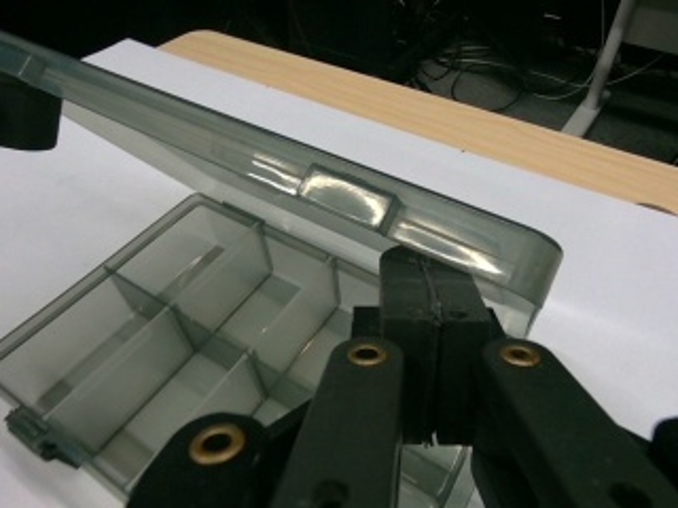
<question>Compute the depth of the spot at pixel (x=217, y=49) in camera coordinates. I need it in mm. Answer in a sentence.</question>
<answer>Looking through the camera, the spot at pixel (x=217, y=49) is about 542 millimeters away.</answer>
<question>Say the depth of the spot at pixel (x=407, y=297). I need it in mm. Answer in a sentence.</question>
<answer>The spot at pixel (x=407, y=297) appears at a camera distance of 78 millimeters.</answer>
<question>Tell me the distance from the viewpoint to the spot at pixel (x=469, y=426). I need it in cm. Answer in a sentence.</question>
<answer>In camera coordinates, the spot at pixel (x=469, y=426) has a depth of 7 centimeters.</answer>
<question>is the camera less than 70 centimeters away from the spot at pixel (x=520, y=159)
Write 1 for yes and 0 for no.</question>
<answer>1</answer>
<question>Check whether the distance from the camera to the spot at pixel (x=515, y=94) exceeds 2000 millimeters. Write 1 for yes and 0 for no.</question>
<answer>0</answer>
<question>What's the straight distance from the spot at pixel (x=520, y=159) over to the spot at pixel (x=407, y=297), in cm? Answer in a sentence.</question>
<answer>The segment joining the spot at pixel (x=520, y=159) and the spot at pixel (x=407, y=297) has a length of 34 centimeters.</answer>
